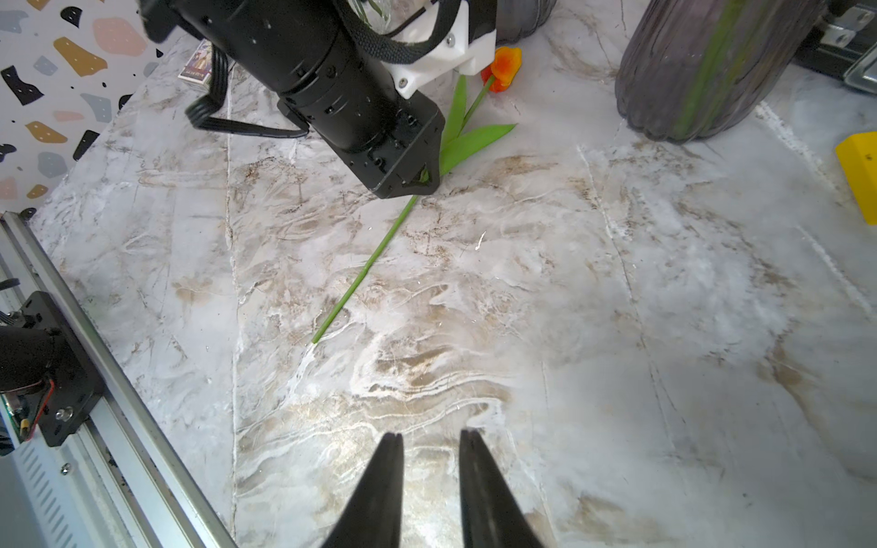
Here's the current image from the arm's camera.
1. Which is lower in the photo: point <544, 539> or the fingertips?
point <544, 539>
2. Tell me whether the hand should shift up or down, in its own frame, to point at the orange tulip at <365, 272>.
down
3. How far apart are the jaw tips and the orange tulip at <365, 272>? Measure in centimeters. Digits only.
21.4
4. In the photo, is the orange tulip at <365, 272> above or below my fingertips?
above
